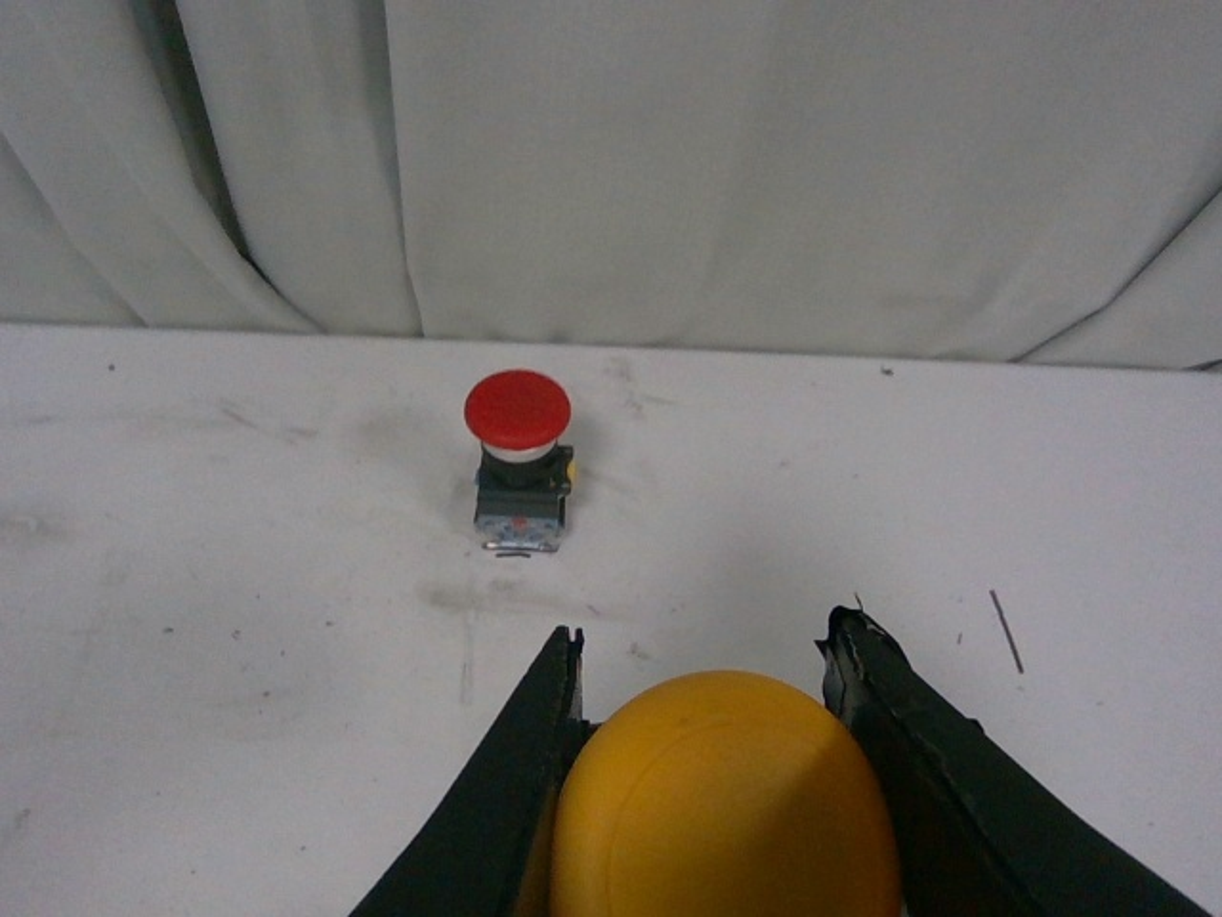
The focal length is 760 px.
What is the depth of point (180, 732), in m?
0.265
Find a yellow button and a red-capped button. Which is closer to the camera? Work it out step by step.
Yellow button: pixel (722, 797), depth: about 7.4 cm
Red-capped button: pixel (516, 409), depth: about 27.3 cm
Comparison: 7.4 < 27.3
Closer to the camera: yellow button
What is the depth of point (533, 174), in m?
0.301
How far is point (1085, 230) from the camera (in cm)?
33.7
